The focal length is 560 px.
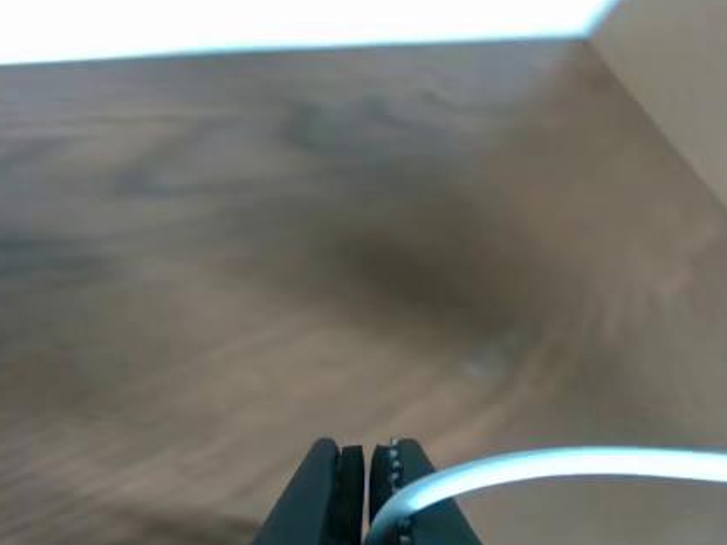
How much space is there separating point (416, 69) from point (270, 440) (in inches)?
15.63

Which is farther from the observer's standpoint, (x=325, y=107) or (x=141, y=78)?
(x=325, y=107)

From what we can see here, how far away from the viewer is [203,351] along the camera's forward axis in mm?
313

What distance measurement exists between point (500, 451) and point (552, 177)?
309mm

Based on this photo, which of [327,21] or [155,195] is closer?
[155,195]

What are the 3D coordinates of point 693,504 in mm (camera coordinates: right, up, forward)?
(255, -179, 426)

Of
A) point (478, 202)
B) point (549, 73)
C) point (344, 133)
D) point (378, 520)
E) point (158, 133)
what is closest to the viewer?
point (378, 520)

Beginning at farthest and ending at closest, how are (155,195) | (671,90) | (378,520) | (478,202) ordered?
(671,90) → (478,202) → (155,195) → (378,520)

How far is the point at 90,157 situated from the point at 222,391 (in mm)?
166

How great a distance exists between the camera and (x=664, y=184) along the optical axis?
2.217ft

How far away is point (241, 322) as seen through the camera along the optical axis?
332 millimetres

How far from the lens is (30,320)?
0.280 metres

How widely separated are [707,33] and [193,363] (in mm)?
724

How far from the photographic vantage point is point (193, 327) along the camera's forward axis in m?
0.317

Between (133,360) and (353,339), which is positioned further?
(353,339)

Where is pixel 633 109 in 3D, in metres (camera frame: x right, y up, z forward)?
(0.362, 0.219, 0.745)

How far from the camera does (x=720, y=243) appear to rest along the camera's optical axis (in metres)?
0.666

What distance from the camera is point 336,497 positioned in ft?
0.247

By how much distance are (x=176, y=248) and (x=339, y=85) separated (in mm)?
229

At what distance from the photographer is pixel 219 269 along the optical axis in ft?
1.123

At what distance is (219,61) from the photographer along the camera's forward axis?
0.431 metres

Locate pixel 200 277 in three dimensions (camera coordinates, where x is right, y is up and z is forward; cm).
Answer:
(-9.8, -0.3, 33.4)

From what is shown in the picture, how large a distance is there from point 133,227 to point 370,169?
193 millimetres
